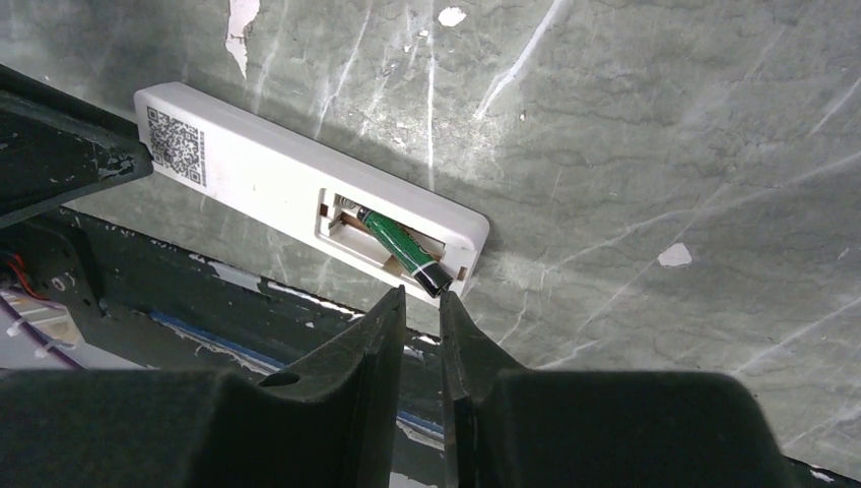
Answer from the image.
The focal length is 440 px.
<question>With 4 cm more along my pointing direction, would I still be short of the dark green battery at [396, 239]?
1. No 2. Yes</question>
<answer>1</answer>
<question>Estimate the left/right move needed to align the gripper with the dark green battery at [396, 239].</question>
<answer>0.9 cm left.</answer>
